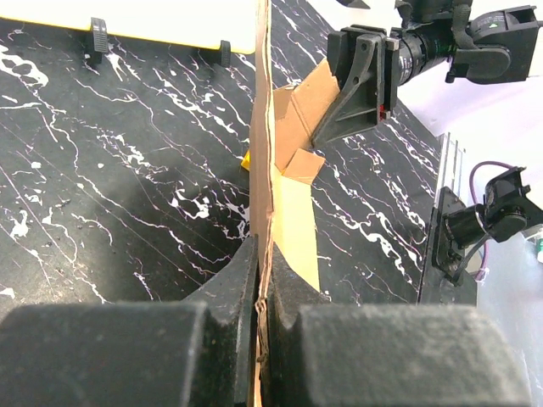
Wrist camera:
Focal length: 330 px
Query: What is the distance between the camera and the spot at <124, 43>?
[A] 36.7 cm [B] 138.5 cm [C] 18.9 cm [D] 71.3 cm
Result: [A] 36.7 cm
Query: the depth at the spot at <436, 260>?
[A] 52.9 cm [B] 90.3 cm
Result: [A] 52.9 cm
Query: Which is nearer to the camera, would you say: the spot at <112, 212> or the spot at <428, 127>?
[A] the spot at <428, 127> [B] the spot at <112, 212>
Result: [B] the spot at <112, 212>
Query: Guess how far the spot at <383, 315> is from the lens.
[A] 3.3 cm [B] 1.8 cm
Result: [A] 3.3 cm
